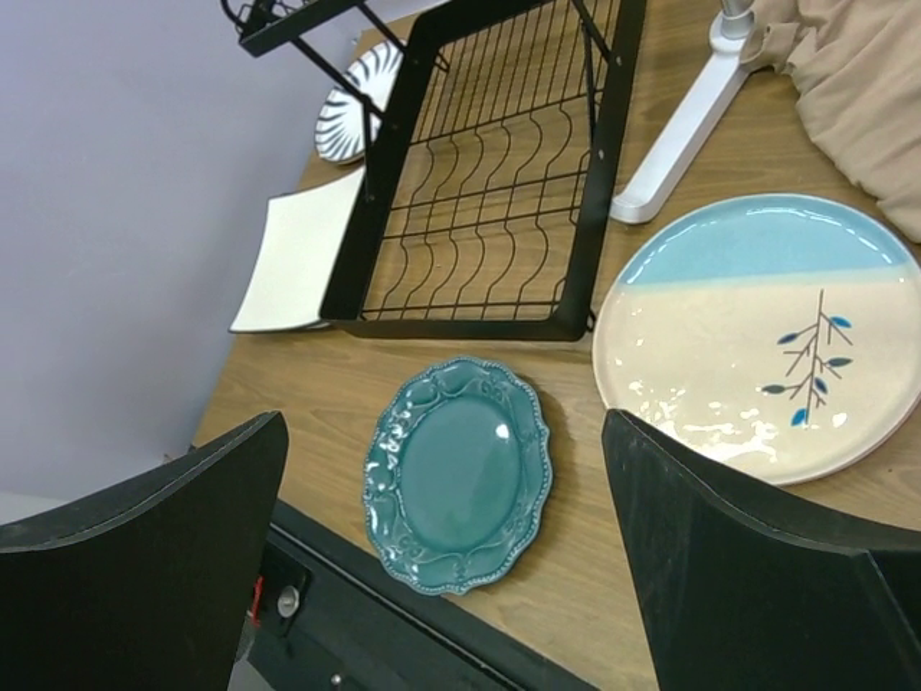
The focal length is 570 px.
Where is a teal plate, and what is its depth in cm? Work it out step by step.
Location: (458, 474)
Edge pixels: (423, 593), (490, 361)
Span in pixels = √((490 - 423)² + (593 - 361)²) = 241 px
Physical span ≈ 20.1 cm
Distance from the camera = focal length · physical span / span in pixels = 570 · 20.1 / 241 = 47.5 cm
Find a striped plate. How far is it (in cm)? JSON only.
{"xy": [371, 72], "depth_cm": 83.2}
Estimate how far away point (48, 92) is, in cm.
65.6
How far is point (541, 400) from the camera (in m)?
0.481
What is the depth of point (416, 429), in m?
0.543
